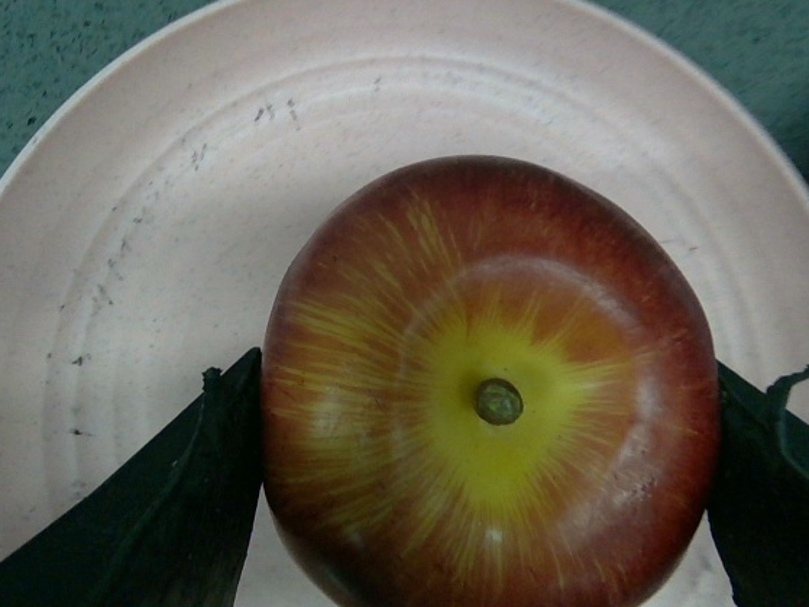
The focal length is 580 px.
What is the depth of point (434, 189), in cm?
8.5
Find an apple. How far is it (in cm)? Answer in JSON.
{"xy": [489, 404], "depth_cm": 7.6}
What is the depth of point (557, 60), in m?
0.170
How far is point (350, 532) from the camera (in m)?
0.074
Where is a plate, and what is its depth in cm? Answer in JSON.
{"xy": [123, 260], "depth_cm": 15.4}
